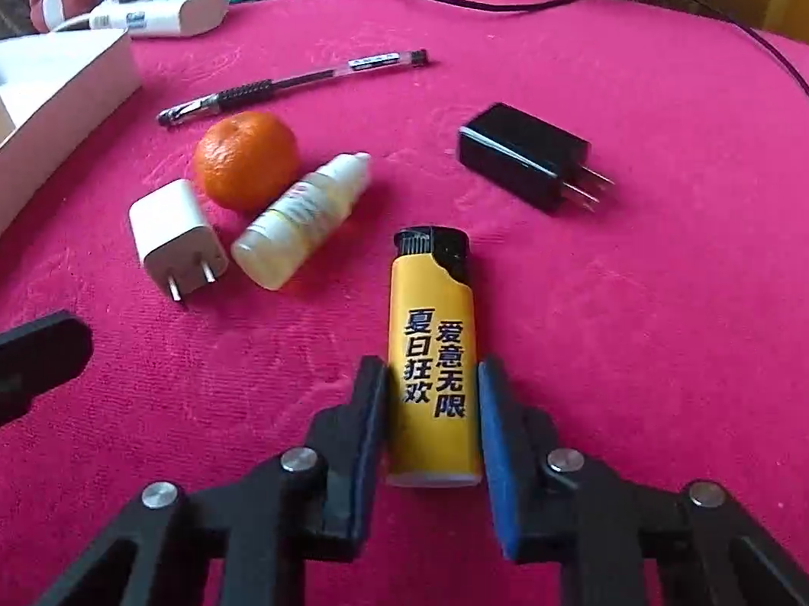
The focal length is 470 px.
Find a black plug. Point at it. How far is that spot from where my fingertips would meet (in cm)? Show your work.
Where the fingertips would meet: at (435, 378), depth ≈ 12.9 cm
Black plug: at (519, 151), depth ≈ 16.3 cm
Ahead = object depth - fingertip depth = 16.3 - 12.9 = 3.4 cm
Right of the fingertips ≈ 3.0 cm
Down from the fingertips ≈ -7.1 cm
Straight-line distance = sqrt(ahead^2 + right^2 + down^2) = sqrt(3.4^2 + 3.0^2 + (-7.1)^2) = 8.4 cm
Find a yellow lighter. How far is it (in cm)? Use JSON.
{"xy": [434, 405], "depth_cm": 11.0}
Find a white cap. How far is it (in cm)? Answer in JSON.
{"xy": [349, 168], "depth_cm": 15.8}
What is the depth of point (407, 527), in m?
0.10
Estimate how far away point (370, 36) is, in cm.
26.7
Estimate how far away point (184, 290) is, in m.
0.14
